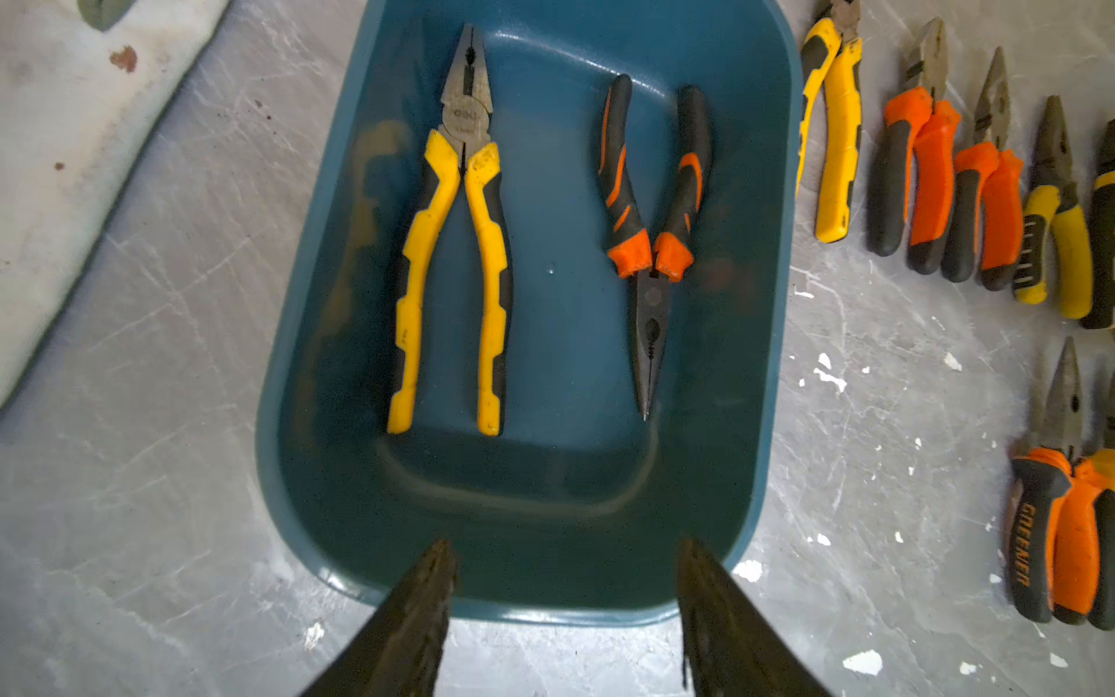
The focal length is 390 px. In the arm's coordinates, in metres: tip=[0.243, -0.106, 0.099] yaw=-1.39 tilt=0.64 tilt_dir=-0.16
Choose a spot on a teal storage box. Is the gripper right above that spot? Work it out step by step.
Teal storage box: at (563, 506)
Going straight down, the gripper lands at: (515, 477)
Error right in the image ≈ 0.022 m
Error up in the image ≈ -0.013 m
Image right, in the arm's axes = (cos(yaw), sin(yaw)) = (cos(-1.39), sin(-1.39)) = (0.180, -0.984)
Image up, in the arm's axes = (-sin(yaw), cos(yaw)) = (0.984, 0.180)
Move = error right × image right + error up × image up = 0.022 × (0.180, -0.984) + (-0.013) × (0.984, 0.180) = (-0.009, -0.024) m
New position = tip + move = (0.243, -0.106) + (-0.009, -0.024) = (0.234, -0.130) m
Distance to move = √((-0.009)² + (-0.024)²) = 0.026 m
Lined up (within 0.02 m)? 0.026 ≥ 0.02, so no
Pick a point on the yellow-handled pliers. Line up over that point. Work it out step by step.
Yellow-handled pliers: at (462, 151)
Going straight down, the gripper lands at: (515, 477)
Error right in the image ≈ -0.028 m
Error up in the image ≈ 0.137 m
Image right, in the arm's axes = (cos(yaw), sin(yaw)) = (cos(-1.39), sin(-1.39)) = (0.180, -0.984)
Image up, in the arm's axes = (-sin(yaw), cos(yaw)) = (0.984, 0.180)
Move = error right × image right + error up × image up = -0.028 × (0.180, -0.984) + 0.137 × (0.984, 0.180) = (0.130, 0.052) m
New position = tip + move = (0.243, -0.106) + (0.130, 0.052) = (0.373, -0.054) m
Distance to move = √(0.130² + 0.052²) = 0.140 m
Lined up to begin with (within 0.02 m)? 0.140 ≥ 0.02, so no
